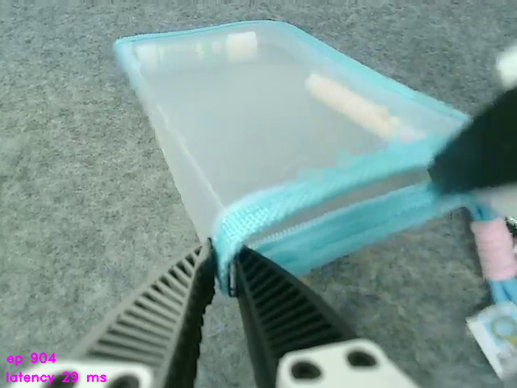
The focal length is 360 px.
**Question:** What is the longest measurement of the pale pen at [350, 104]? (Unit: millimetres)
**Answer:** ~65 mm.

